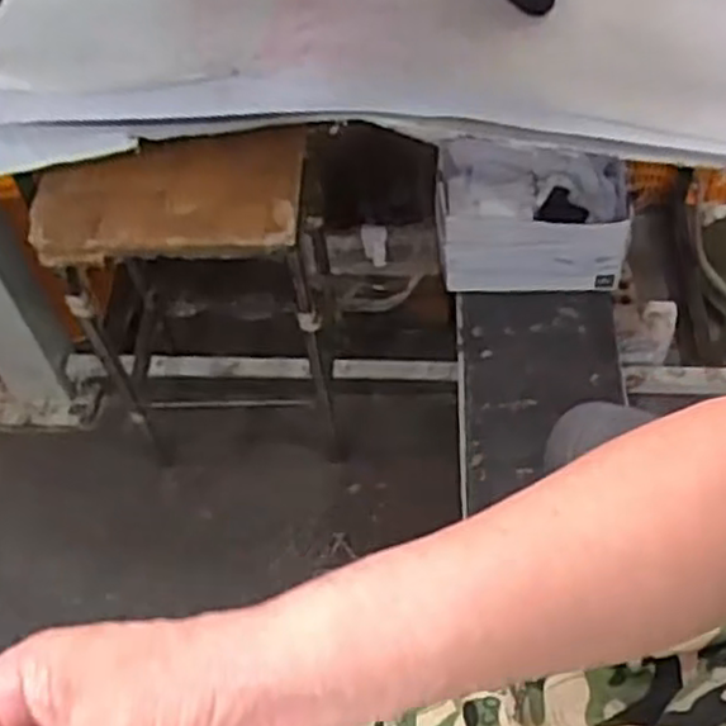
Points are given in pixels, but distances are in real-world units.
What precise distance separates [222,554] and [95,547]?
8.25 inches

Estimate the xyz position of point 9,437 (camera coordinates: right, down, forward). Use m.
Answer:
(-0.598, 0.139, 1.736)

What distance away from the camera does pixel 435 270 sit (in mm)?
1670

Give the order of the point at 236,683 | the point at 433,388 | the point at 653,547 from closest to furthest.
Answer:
the point at 236,683
the point at 653,547
the point at 433,388

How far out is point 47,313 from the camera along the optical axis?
5.664ft

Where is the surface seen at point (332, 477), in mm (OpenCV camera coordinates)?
(-45, 208, 1664)

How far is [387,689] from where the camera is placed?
35.1 cm

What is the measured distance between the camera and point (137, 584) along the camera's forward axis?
5.366 feet

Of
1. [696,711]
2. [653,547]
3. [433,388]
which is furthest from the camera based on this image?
[433,388]

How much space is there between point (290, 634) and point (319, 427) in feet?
4.47

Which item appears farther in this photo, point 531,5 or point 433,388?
point 433,388

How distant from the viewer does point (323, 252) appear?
1.63m

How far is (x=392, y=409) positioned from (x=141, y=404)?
0.43 m

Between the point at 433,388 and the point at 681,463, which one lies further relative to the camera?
the point at 433,388

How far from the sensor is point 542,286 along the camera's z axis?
1464 millimetres

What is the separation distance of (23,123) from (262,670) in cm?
109.6

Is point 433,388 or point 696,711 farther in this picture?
point 433,388

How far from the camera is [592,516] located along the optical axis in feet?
1.20

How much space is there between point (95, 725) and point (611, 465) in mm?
218

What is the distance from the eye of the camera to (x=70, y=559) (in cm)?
165.1

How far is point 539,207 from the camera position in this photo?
1410mm

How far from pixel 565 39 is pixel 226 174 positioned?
1.634ft

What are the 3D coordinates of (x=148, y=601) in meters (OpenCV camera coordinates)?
(-0.350, 0.409, 1.617)
